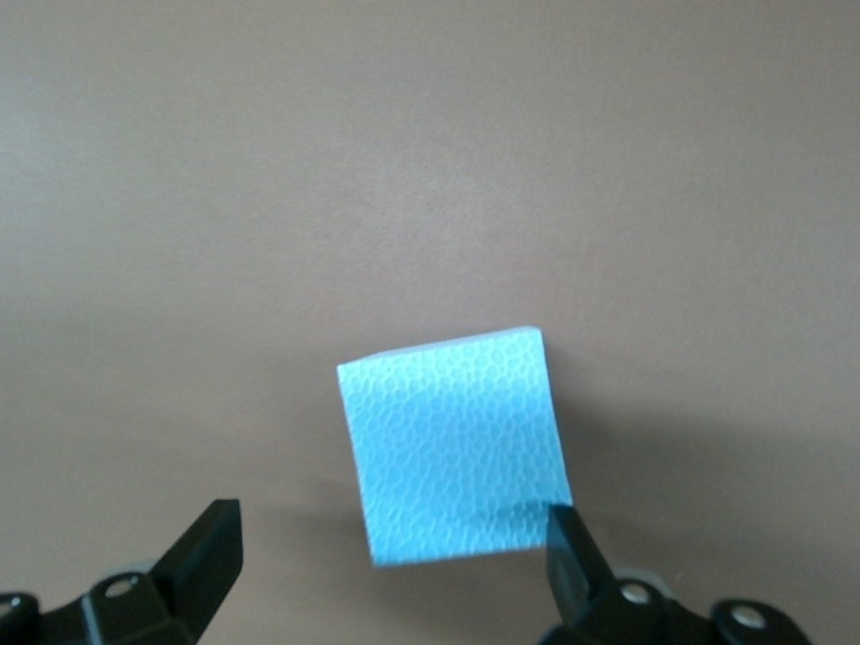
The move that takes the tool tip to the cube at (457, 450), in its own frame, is 19 mm to the right, 18 mm up and 6 mm forward.
